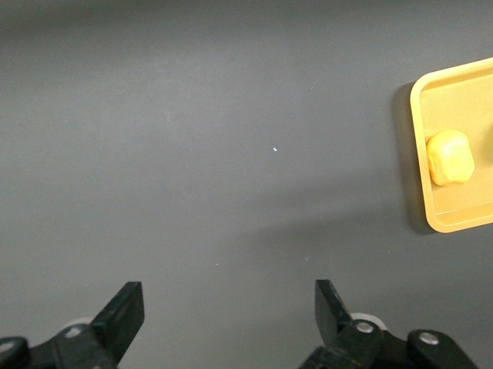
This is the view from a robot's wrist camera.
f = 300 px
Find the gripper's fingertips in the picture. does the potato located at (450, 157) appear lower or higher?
higher

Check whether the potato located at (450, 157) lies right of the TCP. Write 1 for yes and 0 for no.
1

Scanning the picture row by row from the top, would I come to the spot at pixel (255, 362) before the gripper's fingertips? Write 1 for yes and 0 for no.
0

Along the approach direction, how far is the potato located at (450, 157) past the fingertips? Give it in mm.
297

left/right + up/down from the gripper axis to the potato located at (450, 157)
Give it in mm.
317 right, 83 up

